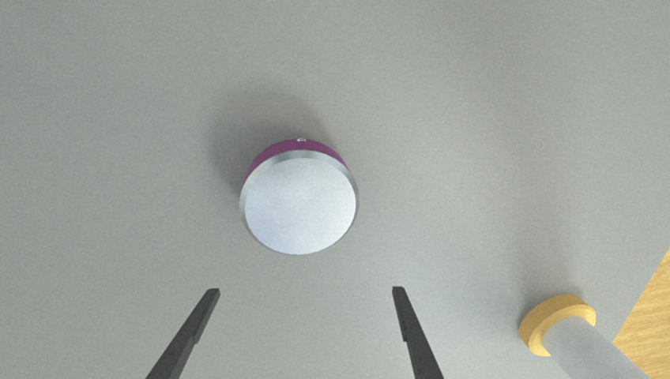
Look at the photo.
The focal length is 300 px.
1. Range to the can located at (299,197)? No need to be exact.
8 inches
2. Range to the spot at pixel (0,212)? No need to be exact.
8 inches
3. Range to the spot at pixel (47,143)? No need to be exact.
8 inches
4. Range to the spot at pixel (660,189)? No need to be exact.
12 inches
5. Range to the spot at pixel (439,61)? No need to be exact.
8 inches
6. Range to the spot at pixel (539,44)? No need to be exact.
9 inches
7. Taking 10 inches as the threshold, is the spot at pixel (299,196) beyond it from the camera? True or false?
false
